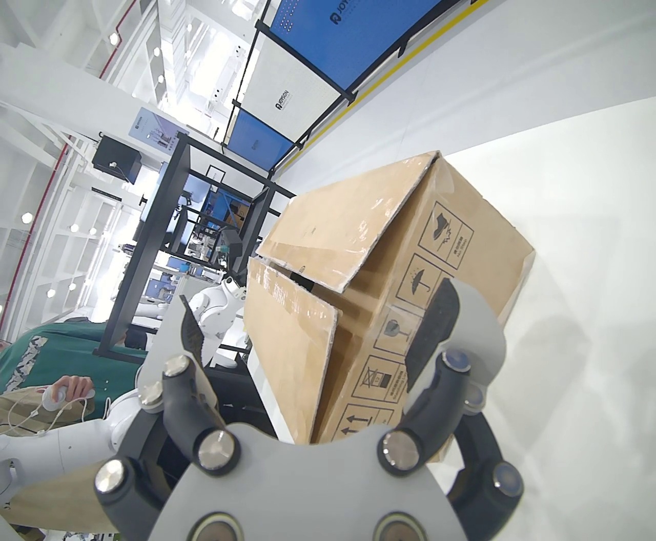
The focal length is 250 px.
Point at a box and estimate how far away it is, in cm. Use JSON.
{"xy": [372, 243], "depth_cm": 15.9}
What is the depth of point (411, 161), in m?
0.179
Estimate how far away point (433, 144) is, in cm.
140.5
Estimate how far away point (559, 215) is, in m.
0.232
